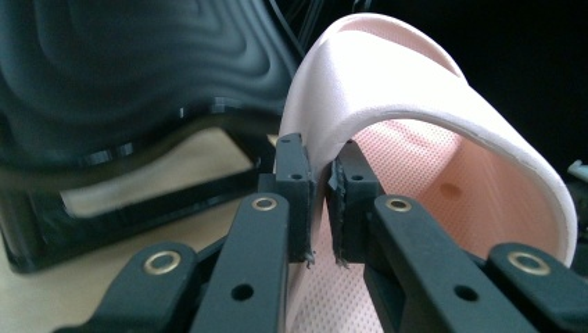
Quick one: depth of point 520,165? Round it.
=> 0.10 metres.
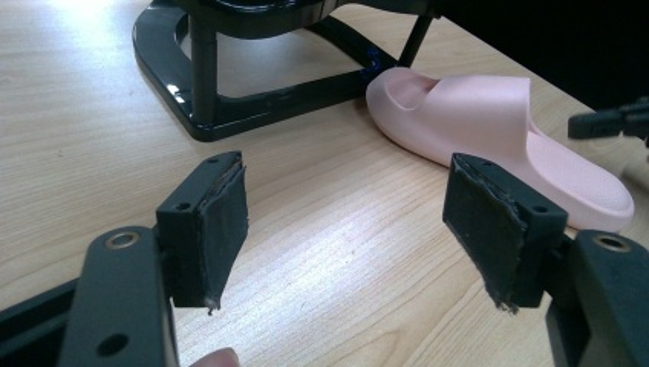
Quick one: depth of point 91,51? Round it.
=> 0.29 metres.
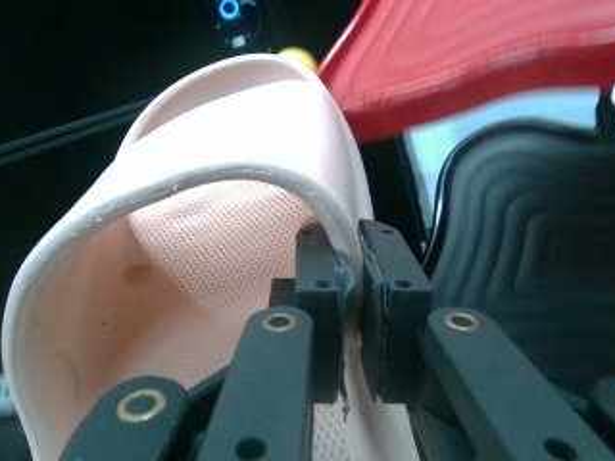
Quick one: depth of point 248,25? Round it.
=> 1.20 metres.
